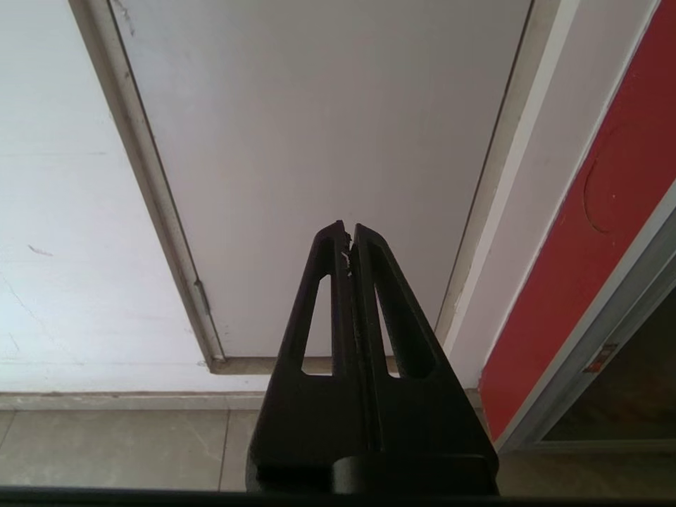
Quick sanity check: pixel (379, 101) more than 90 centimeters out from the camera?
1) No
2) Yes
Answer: 1
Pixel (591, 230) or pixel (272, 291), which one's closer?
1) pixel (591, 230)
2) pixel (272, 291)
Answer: 1
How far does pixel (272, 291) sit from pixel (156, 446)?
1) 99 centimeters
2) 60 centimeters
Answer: 2
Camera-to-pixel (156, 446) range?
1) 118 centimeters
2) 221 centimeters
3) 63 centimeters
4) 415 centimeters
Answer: 1
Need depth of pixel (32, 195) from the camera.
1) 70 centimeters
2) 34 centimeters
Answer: 1
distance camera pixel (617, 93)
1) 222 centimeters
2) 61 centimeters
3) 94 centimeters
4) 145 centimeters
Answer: 2
